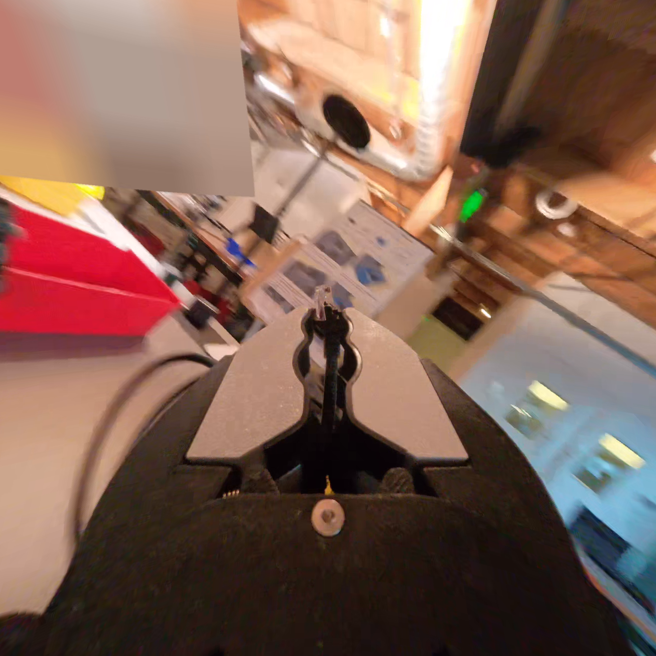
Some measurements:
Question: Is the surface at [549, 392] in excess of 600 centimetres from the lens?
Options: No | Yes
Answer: No

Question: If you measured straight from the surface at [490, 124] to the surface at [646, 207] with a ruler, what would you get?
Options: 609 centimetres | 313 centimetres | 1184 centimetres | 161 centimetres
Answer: 161 centimetres

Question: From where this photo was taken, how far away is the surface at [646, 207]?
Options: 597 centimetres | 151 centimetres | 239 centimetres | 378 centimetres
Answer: 239 centimetres

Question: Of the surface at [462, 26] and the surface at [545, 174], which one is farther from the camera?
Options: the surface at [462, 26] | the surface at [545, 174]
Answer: the surface at [545, 174]

